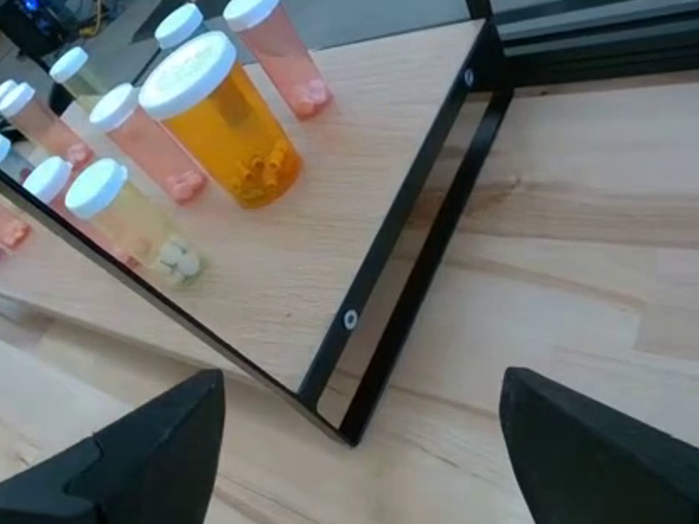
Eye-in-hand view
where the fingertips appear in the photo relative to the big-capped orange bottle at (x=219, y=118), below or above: Below.
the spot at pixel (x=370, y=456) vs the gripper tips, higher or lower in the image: Lower.
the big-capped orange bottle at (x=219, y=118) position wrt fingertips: Left 4.2 centimetres, up 4.5 centimetres and forward 11.7 centimetres.
